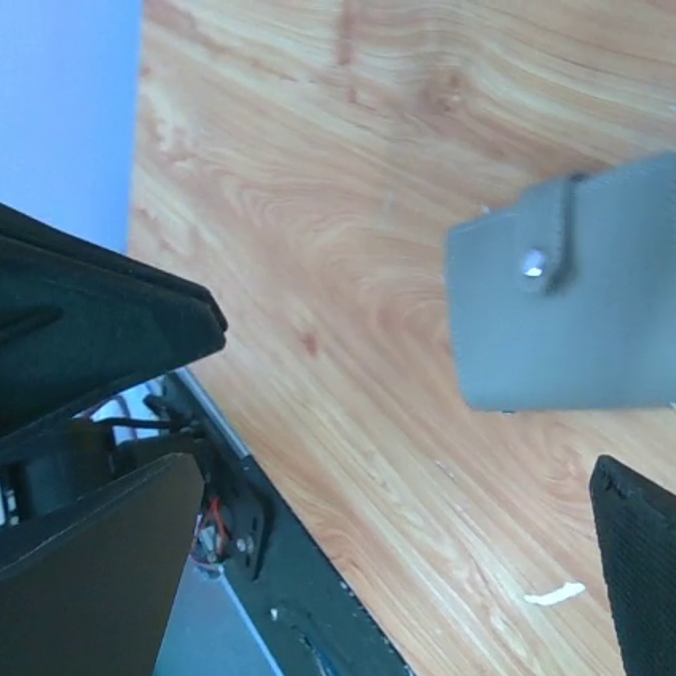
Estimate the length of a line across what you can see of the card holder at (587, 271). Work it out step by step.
True size ≈ 7.7 cm
Edges: (579, 176), (601, 408)
Size in pixels = √((601 − 579)² + (408 − 176)²) = 233 px
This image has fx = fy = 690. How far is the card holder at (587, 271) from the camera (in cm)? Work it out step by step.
Distance = focal length × true size / size in pixels = 690 × 7.7 / 233 = 22.8 cm
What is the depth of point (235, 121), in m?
0.462
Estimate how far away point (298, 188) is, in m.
0.404
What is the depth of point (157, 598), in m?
0.126
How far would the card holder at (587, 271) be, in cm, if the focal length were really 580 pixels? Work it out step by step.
Distance = focal length × true size / size in pixels = 580 × 7.7 / 233 = 19.2 cm
